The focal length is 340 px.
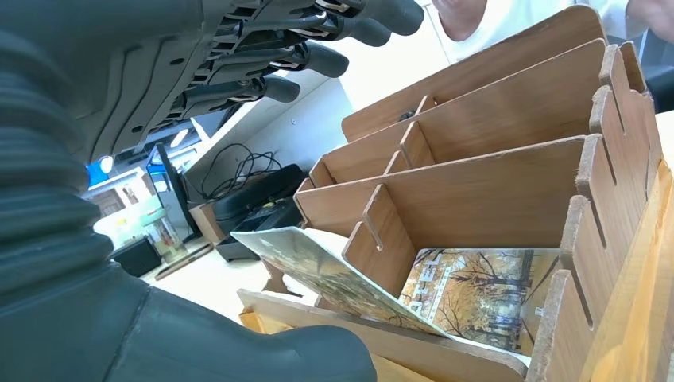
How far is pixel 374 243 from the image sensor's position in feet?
0.512

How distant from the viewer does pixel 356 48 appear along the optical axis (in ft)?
1.137

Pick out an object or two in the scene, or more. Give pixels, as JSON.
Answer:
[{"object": "picture-printed key card", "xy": [318, 274]}]
